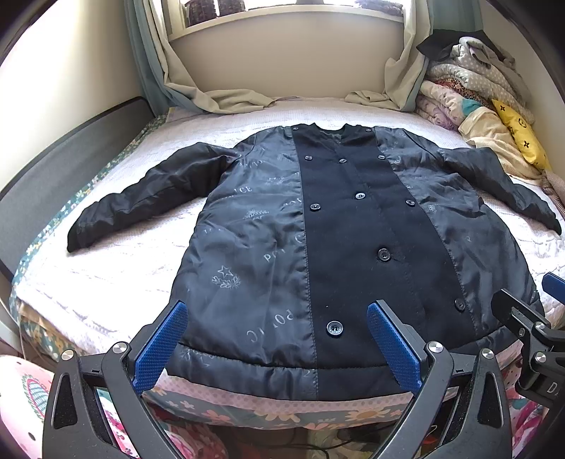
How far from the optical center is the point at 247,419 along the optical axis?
16.4 cm

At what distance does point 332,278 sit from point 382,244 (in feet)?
0.242

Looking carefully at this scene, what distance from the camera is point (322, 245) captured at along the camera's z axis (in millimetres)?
240

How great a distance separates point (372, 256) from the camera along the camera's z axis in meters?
0.217

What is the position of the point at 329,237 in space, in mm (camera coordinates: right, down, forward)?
(58, -3, 246)

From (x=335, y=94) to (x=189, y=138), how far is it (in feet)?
2.465

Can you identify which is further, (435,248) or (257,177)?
(257,177)

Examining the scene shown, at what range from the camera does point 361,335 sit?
16.6 centimetres

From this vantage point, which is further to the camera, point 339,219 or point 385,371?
point 339,219

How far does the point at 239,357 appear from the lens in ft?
0.509

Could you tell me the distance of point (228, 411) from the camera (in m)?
0.161

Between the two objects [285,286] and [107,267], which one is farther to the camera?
[107,267]

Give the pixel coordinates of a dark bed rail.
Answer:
[60,155]

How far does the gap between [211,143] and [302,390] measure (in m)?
0.663

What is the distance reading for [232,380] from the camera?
0.463 ft

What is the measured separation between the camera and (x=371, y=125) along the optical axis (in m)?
0.597

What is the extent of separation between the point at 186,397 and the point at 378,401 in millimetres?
182

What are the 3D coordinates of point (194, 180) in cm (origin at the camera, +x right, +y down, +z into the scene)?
(-14.9, -10.6, 35.5)

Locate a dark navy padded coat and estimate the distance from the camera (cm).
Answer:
[339, 240], 24.1 cm
